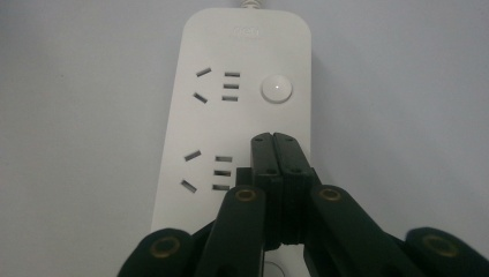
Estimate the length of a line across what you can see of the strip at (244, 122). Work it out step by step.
Real size ≈ 6.8 cm
Edge pixels: (169, 110), (310, 133)
Apparent size = sqrt((310 - 169)^2 + (133 - 110)^2) = 143 px
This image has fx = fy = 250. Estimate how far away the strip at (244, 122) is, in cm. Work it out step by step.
Distance from the camera = focal length * real size / apparent size = 250 * 6.8 / 143 = 11.9 cm
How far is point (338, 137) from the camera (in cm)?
14.7
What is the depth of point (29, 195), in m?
0.141
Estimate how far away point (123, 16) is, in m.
0.173
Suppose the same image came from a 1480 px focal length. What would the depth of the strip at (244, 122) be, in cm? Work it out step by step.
Distance from the camera = focal length * real size / apparent size = 1480 * 6.8 / 143 = 70.4 cm
